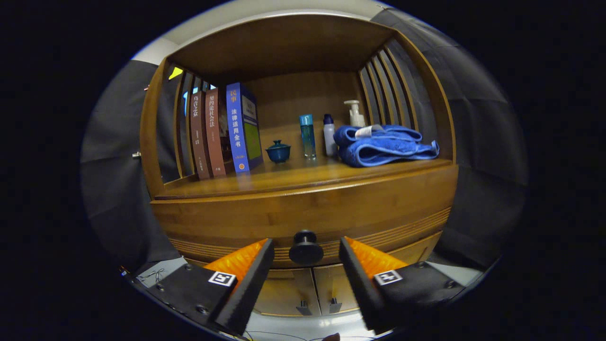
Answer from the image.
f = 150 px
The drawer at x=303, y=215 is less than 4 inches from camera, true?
No.
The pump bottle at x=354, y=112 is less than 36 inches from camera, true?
Yes.
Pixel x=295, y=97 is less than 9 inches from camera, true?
No.
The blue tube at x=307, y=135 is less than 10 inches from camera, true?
No.
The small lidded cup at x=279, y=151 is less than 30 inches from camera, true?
Yes.
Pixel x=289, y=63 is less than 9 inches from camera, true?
No.
